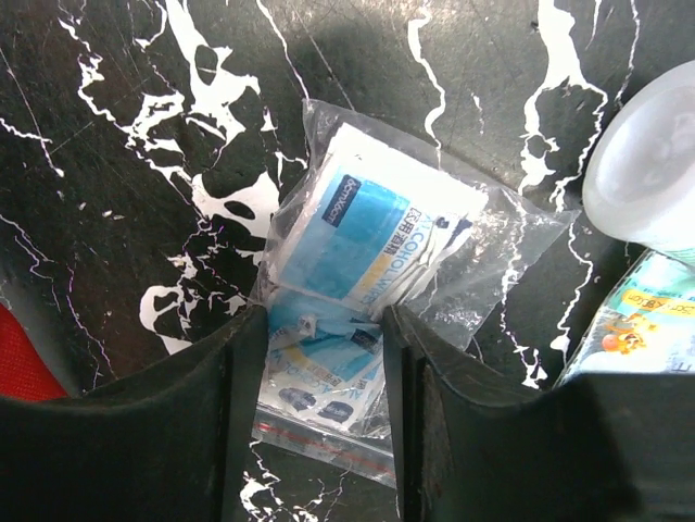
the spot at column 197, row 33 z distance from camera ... 11.5 centimeters
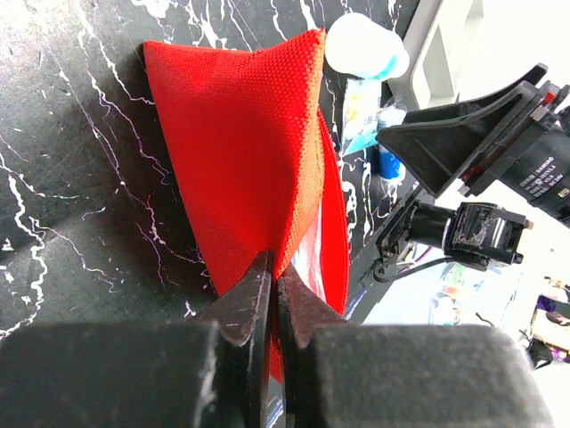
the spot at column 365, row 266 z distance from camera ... 47.3 centimeters
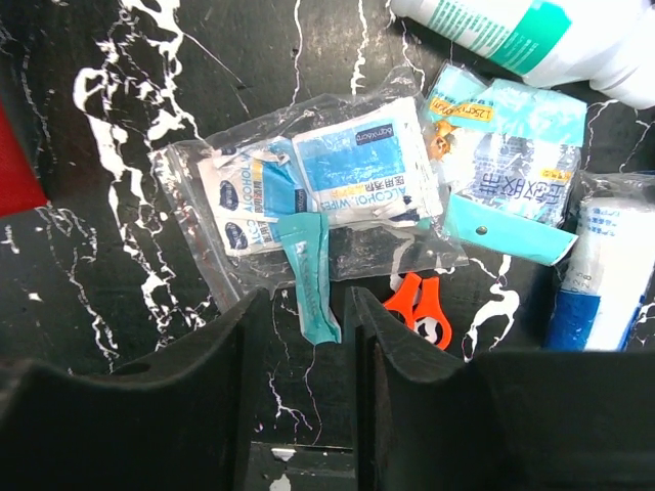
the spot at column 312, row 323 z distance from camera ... 20.5 centimeters
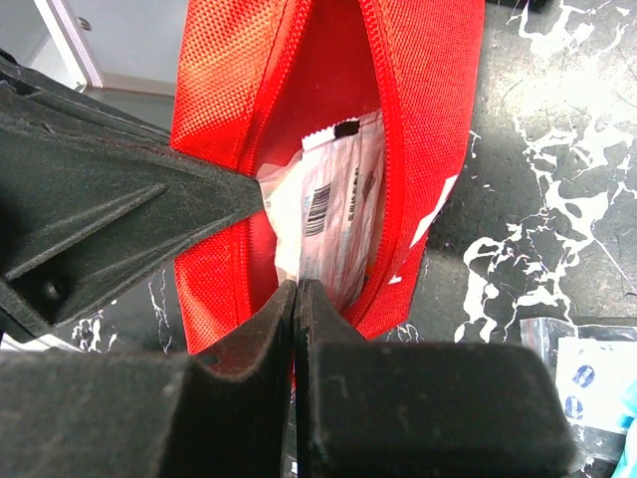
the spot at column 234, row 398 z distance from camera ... 4.3 centimeters
